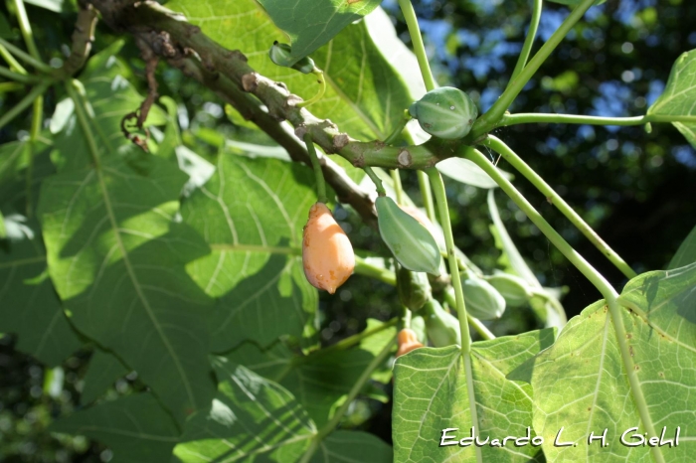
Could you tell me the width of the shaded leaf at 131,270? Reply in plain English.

The physical width of the shaded leaf at 131,270 comes out to 0.084 m.

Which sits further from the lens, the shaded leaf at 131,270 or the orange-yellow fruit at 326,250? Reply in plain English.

Comparing the orange-yellow fruit at 326,250 with the shaded leaf at 131,270, the object at greater depth is the shaded leaf.

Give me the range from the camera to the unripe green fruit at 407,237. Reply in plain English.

Measured from the camera, the unripe green fruit at 407,237 is 0.459 m away.

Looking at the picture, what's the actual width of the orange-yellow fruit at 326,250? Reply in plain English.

The orange-yellow fruit at 326,250 is approximately 0.021 m in width.

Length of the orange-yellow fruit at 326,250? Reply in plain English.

The actual length of the orange-yellow fruit at 326,250 is close to 0.039 m.

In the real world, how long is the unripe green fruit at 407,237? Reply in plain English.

The length of the unripe green fruit at 407,237 is about 0.042 m.

